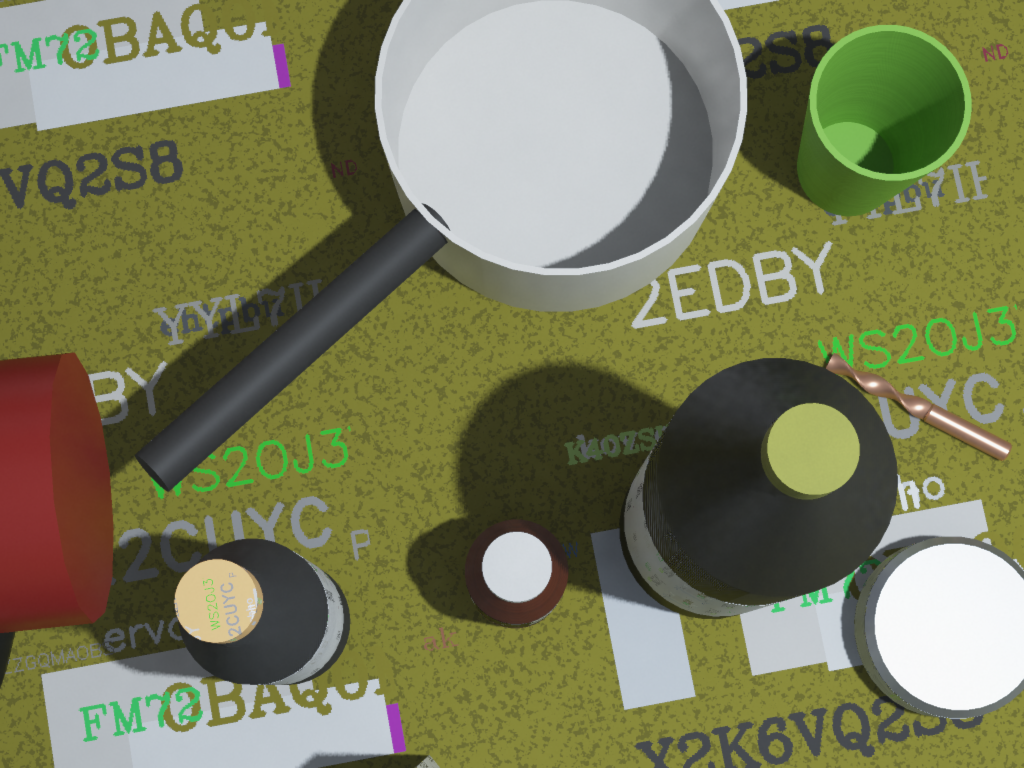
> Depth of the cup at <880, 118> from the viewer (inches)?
36.4 inches
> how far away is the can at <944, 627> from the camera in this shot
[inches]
34.1 inches
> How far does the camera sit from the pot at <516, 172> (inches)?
36.8 inches
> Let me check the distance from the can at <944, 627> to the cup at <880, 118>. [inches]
10.0 inches
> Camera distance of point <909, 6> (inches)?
37.5 inches
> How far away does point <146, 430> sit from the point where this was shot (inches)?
36.1 inches
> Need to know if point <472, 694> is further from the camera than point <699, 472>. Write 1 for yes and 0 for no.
1
